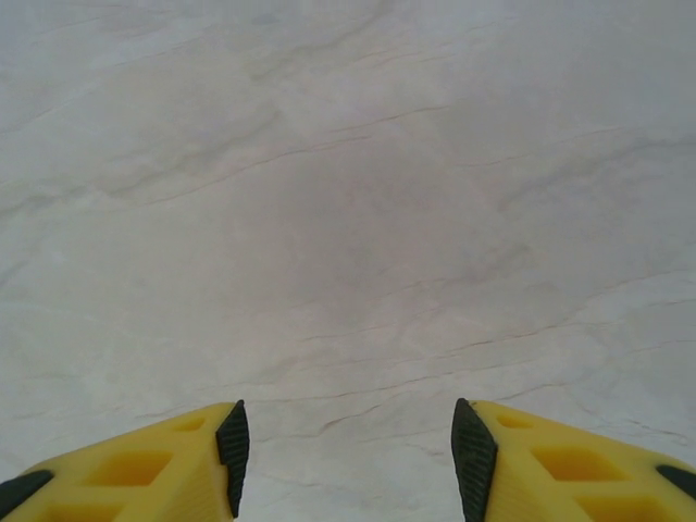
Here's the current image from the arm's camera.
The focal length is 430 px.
By my estimate, the spot at <377, 331> is 0.197 metres from the camera.
Ranking the spot at <212, 413> and the spot at <581, 320> by depth, the farther comes out as the spot at <581, 320>.
The estimated depth of the spot at <636, 257> from the camera is 0.207 metres.
The depth of the spot at <489, 24> is 0.224 metres.
